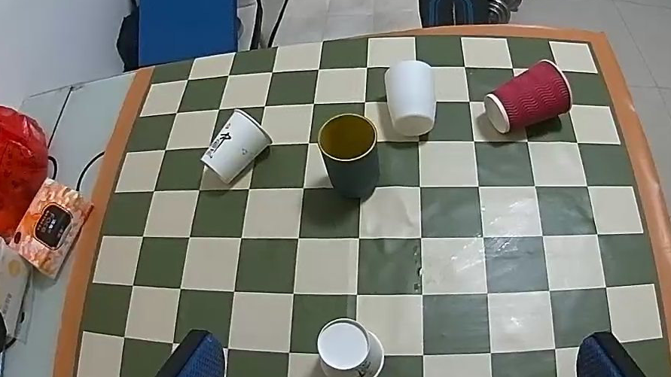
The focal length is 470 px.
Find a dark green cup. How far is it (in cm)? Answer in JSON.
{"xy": [346, 138], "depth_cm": 64.5}
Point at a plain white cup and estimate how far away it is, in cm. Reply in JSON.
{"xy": [408, 80], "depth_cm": 70.5}
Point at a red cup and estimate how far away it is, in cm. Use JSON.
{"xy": [538, 94], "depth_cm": 69.6}
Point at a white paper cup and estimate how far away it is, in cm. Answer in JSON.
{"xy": [241, 141], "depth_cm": 67.8}
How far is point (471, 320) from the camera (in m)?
0.60
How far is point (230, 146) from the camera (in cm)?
67.2
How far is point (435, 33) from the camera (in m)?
0.86
